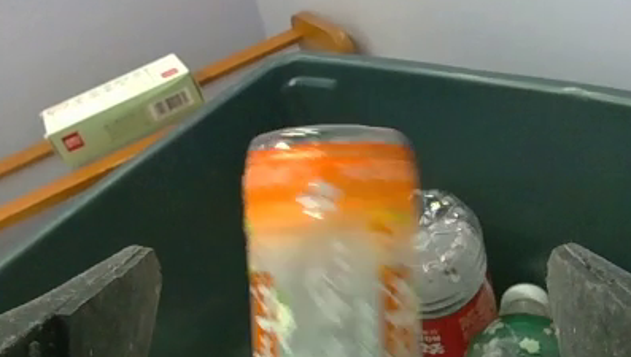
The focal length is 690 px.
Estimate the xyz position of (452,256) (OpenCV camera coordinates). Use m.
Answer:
(0.066, 0.038, 0.328)

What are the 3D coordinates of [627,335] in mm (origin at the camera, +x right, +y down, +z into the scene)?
(48, 24, 103)

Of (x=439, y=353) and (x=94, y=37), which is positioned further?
(x=94, y=37)

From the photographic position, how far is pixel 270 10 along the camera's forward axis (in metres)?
0.65

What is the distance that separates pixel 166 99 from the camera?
0.52 metres

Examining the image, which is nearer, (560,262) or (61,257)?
(560,262)

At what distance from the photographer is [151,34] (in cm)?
62.6

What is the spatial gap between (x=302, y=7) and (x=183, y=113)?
0.492ft

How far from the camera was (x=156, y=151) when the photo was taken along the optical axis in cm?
38.1

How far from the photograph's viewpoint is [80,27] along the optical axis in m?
0.59

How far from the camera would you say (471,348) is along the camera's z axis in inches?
13.81

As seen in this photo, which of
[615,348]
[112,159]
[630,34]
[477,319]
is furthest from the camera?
[112,159]

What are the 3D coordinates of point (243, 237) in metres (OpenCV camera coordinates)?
(-0.043, 0.036, 0.427)

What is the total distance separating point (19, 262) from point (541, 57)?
295mm

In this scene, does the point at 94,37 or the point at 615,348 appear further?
the point at 94,37

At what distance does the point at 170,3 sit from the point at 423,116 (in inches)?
13.17

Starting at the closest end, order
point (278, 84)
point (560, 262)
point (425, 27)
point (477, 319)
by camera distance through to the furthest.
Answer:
point (560, 262)
point (477, 319)
point (278, 84)
point (425, 27)

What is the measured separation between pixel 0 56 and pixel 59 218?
0.27m

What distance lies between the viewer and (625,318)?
0.10m

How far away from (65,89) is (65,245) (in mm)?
286

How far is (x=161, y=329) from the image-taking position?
39.7 cm

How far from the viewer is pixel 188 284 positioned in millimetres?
405

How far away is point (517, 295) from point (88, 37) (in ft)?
1.37
